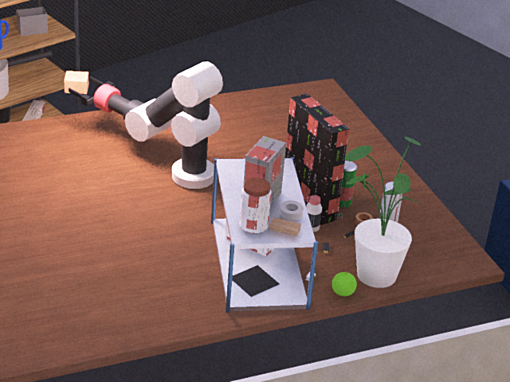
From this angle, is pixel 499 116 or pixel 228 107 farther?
pixel 499 116

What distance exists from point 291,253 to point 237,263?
15.4cm

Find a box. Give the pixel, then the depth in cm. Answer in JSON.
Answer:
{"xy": [267, 164], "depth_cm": 278.6}

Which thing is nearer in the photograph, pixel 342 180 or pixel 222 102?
pixel 342 180

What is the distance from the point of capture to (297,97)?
3176mm

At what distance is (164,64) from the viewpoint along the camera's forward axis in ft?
19.20

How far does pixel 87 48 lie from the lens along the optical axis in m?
5.66

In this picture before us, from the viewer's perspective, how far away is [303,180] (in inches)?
127.05

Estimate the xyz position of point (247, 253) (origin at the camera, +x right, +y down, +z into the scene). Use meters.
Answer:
(-0.020, 0.167, 3.055)

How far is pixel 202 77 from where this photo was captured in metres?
3.14

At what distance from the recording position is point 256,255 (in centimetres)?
304.9

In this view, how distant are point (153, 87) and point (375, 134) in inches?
88.03

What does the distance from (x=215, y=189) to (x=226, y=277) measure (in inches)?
10.75

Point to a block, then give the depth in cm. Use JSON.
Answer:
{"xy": [285, 226], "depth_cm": 280.3}

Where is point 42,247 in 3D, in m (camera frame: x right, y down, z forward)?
(-0.564, 0.151, 3.038)

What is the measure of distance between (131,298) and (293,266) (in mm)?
439

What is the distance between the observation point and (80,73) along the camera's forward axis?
3532mm

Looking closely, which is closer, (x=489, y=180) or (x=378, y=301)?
(x=378, y=301)

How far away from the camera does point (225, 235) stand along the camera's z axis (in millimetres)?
3099
